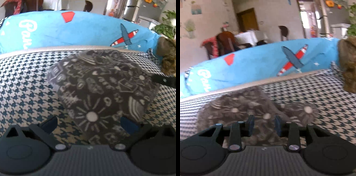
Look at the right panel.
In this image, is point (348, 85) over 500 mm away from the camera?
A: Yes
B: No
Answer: B: No
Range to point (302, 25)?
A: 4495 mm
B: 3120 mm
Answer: B: 3120 mm
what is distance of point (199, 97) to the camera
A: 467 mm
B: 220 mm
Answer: A: 467 mm
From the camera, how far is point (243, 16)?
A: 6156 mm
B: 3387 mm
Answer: B: 3387 mm
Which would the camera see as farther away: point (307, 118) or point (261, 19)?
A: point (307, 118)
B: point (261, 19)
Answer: B: point (261, 19)
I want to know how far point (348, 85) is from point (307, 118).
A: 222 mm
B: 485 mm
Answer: A: 222 mm
